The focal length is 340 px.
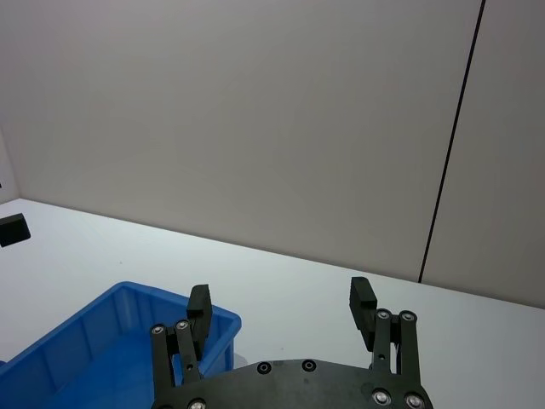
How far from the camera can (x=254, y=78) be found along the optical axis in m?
0.548

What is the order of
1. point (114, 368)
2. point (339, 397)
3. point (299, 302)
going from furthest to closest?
point (299, 302) → point (114, 368) → point (339, 397)

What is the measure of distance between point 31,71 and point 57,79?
74mm

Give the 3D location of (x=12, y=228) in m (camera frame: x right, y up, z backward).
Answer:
(-0.178, -0.016, -0.229)

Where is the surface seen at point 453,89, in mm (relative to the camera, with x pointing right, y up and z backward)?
(247, 156, -451)

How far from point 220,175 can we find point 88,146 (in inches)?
12.54

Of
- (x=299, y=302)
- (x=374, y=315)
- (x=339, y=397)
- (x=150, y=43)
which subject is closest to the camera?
(x=339, y=397)

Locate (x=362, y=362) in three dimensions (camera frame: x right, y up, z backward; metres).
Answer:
(0.113, -0.196, -0.414)

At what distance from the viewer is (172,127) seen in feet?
2.094

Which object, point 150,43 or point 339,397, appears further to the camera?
point 150,43

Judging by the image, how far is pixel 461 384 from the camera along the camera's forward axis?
386 mm

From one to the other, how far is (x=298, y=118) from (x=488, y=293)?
0.415 meters

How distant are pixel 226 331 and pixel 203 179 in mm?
358

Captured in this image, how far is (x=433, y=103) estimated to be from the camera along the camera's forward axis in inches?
18.33

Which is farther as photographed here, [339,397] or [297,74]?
[297,74]

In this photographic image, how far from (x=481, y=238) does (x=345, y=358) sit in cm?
28.1

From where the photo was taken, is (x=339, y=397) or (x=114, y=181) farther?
(x=114, y=181)

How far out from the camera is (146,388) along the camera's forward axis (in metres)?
0.372

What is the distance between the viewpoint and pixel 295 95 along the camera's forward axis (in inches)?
20.94

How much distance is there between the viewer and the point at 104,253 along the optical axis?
62.5 centimetres

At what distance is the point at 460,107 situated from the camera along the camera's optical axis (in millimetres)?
455

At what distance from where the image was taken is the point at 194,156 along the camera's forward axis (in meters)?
0.642

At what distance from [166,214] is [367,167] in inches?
16.92
